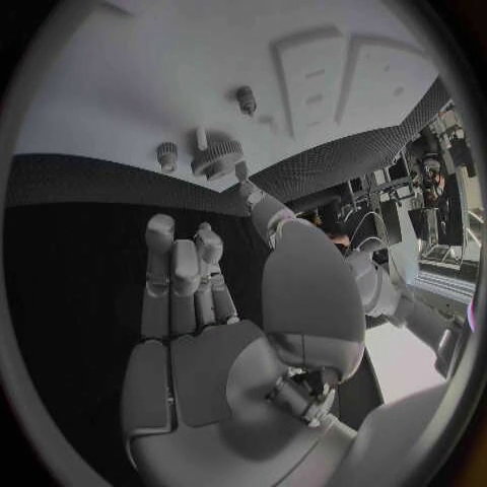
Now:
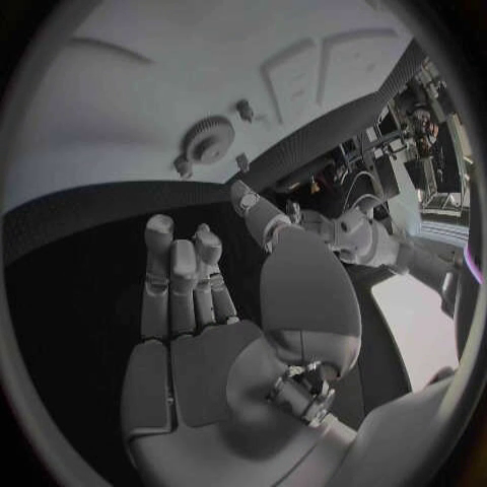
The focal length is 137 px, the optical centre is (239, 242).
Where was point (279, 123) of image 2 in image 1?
[289, 133]
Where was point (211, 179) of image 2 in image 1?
[205, 183]
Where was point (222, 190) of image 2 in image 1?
[220, 199]
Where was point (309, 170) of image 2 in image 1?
[314, 202]
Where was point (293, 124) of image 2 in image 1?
[305, 140]
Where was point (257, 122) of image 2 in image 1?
[262, 124]
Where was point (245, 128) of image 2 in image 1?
[246, 127]
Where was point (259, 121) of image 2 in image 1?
[265, 123]
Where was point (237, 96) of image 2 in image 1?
[240, 81]
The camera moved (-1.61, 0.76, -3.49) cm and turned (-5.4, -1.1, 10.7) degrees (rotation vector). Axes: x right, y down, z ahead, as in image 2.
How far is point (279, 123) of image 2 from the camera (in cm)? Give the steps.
Same point in image 1: (289, 133)
Lens distortion: too large to triangulate
Estimated depth ~ 17.1 cm
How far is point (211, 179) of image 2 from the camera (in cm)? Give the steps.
Same point in image 1: (205, 183)
Lens distortion: too large to triangulate
Estimated depth ~ 25.4 cm
